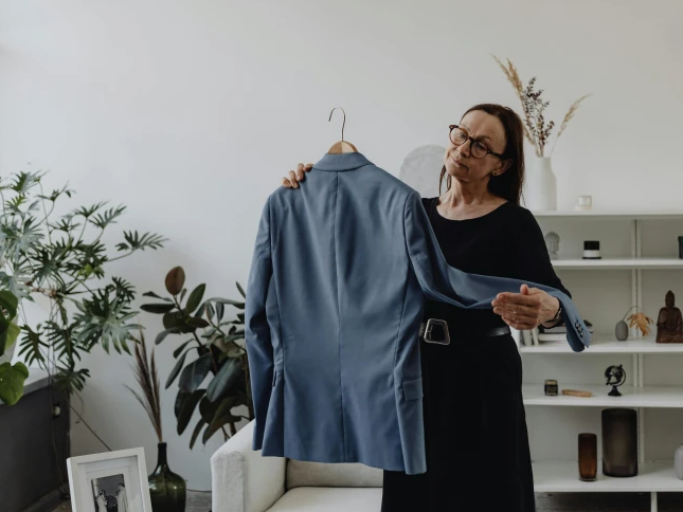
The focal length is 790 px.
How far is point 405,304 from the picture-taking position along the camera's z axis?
1.74m

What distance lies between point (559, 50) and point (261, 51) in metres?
1.45

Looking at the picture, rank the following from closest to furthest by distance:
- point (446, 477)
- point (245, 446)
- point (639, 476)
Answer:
point (446, 477), point (245, 446), point (639, 476)

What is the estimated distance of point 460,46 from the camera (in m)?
3.79

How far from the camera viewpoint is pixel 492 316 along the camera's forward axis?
1821 millimetres

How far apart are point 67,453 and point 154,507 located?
0.92 m

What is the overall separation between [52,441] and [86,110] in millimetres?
1667

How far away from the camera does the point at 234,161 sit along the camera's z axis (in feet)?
12.9

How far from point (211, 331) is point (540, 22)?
2137 mm

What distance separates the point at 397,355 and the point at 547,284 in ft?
1.28

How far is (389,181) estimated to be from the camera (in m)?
1.80

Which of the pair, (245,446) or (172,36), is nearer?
(245,446)

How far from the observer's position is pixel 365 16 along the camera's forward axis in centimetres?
384

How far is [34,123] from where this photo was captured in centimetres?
406

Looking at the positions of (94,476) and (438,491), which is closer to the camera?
(438,491)

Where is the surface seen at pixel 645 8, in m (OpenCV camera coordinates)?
(1.44, -1.17, 3.72)

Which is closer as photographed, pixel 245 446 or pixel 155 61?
pixel 245 446

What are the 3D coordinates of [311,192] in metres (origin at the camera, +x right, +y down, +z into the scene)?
(-0.07, -0.15, 1.85)

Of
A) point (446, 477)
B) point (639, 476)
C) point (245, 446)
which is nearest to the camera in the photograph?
point (446, 477)

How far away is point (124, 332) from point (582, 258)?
6.83ft

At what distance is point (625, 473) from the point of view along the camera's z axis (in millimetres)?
3502

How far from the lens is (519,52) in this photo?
12.4 ft

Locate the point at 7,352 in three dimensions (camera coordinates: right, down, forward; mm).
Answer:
(-1474, 428, 3471)
